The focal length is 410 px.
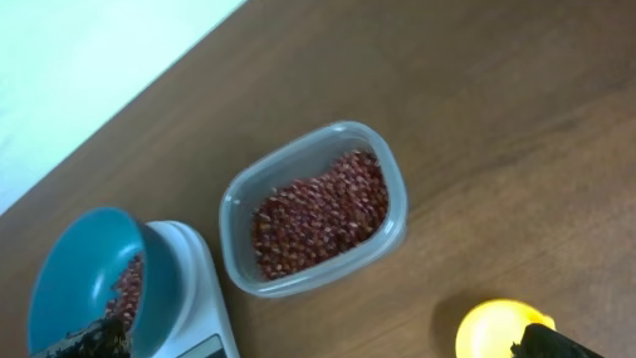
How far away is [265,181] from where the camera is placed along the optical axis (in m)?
0.374

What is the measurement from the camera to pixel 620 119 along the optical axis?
0.304m

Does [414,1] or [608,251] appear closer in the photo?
[608,251]

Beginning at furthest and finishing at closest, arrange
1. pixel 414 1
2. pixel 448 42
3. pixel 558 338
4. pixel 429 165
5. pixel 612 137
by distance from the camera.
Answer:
1. pixel 414 1
2. pixel 448 42
3. pixel 429 165
4. pixel 612 137
5. pixel 558 338

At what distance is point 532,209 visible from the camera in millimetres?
311

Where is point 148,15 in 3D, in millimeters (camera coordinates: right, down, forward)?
(-230, -222, 564)

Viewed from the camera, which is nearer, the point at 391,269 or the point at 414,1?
the point at 391,269

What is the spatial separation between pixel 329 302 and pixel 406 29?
291mm

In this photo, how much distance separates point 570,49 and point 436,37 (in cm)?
12.2

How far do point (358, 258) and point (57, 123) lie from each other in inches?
22.74

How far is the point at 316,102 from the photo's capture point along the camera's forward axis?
459 millimetres

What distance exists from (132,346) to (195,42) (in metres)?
0.447

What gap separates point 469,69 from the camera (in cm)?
38.1

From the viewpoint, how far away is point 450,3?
418 millimetres

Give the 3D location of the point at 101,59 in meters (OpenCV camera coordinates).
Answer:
(-0.308, -0.170, 0.588)

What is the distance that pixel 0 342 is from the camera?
0.598 metres

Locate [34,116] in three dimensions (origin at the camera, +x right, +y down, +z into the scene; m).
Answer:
(-0.425, -0.094, 0.618)

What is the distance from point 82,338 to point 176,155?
0.493 metres

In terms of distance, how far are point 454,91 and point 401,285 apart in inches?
7.32

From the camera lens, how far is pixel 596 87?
1.049 feet

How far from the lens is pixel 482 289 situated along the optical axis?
309 mm

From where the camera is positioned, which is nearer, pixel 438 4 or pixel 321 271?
pixel 321 271

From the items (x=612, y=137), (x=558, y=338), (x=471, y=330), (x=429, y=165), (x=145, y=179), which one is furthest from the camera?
(x=145, y=179)
